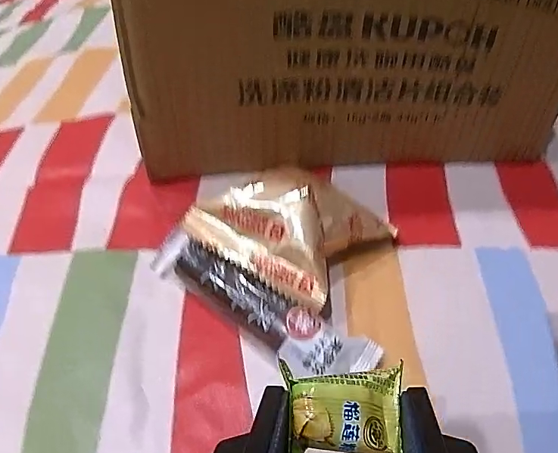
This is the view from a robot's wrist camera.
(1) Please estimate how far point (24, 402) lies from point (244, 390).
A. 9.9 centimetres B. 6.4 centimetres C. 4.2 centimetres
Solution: A
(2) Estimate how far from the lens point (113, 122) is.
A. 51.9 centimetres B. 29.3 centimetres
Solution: B
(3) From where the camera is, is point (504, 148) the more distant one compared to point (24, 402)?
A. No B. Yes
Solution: B
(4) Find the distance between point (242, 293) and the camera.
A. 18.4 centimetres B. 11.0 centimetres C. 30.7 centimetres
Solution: A
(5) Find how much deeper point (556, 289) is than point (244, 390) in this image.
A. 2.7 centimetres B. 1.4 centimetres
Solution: A
